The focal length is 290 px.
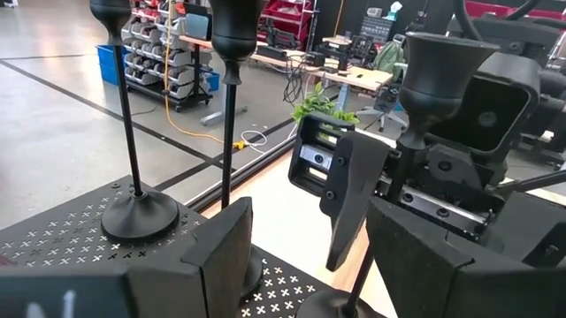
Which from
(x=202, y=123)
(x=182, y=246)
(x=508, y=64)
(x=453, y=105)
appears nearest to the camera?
(x=182, y=246)

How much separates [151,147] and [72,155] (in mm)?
529

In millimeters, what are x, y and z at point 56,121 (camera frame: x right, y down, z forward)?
(-1978, -346, 2444)

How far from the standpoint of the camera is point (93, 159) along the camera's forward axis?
6.717 feet

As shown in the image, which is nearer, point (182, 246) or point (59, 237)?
point (182, 246)

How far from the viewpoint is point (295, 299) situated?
23.2 centimetres

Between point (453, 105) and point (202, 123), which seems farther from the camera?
point (202, 123)

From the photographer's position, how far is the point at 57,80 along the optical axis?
322.5 cm

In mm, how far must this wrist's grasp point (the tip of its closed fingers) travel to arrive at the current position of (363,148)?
69

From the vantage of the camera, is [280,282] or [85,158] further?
[85,158]

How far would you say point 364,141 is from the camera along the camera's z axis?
165 mm

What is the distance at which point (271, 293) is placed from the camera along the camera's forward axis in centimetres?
23.3

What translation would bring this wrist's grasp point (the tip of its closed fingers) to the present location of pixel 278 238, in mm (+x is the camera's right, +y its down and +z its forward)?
(-22, 109, 368)

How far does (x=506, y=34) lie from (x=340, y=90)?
2.236 meters

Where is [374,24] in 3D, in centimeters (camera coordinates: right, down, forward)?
(119.0, -183.3, 379.8)

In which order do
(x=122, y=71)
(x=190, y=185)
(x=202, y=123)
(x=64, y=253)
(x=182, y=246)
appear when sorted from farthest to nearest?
(x=202, y=123)
(x=190, y=185)
(x=64, y=253)
(x=122, y=71)
(x=182, y=246)

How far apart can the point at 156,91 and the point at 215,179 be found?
155.9 centimetres

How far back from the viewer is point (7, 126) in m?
2.254

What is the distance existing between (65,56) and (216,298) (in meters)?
5.180

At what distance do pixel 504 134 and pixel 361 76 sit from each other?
2198 mm

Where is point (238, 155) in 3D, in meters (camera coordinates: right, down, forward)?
(-0.400, -0.055, 2.445)

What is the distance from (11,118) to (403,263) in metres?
3.265

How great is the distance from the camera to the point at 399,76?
3.046 m

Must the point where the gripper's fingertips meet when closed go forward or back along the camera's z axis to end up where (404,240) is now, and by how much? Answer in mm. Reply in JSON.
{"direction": "back", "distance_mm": 32}

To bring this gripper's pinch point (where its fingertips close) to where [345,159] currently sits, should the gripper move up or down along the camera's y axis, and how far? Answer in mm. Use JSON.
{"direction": "up", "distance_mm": 20}

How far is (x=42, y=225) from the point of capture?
257mm

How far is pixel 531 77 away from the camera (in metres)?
0.150
